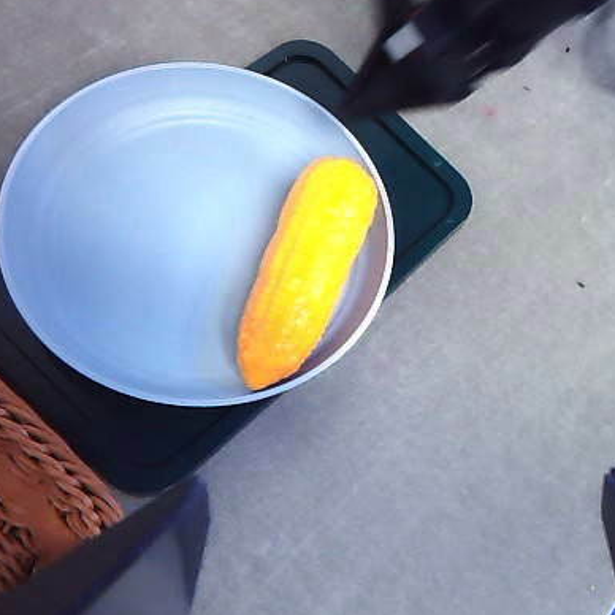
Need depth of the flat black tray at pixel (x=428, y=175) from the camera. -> 18.1 inches.
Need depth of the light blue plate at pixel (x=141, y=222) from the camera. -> 15.8 inches.
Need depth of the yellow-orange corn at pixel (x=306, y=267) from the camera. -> 14.2 inches.
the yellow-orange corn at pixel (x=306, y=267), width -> 1.8 inches.
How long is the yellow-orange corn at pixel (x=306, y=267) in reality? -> 5.3 inches.
